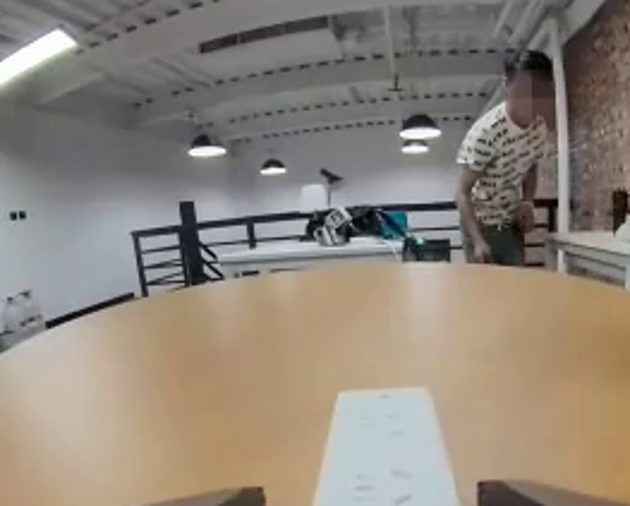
Input: From the camera's point of view, how much farther is the spot at pixel (338, 106) than the spot at pixel (592, 173)?
A) 2.51 m
B) 5.15 m
Output: A) 2.51 m
Input: Check whether the distance from the camera to the spot at pixel (439, 49) exceeds 5 m.
A) No
B) Yes
Output: A) No
Input: Distance of the spot at pixel (142, 135) from the lens?
A) 2.21 m
B) 10.15 m
C) 4.73 m
D) 1.03 m
Output: C) 4.73 m
Input: Kindly provide the distance between the spot at pixel (142, 135) and the spot at pixel (439, 49).
A) 3.83 m
B) 8.12 m
C) 1.81 m
Output: A) 3.83 m
Input: Need depth of the spot at pixel (171, 135) from the camera.
A) 24.94 m
B) 11.34 m
C) 5.15 m
Output: C) 5.15 m
Input: Tell me if the spot at pixel (255, 413) is farther away than the spot at pixel (588, 320).
A) Yes
B) No
Output: B) No
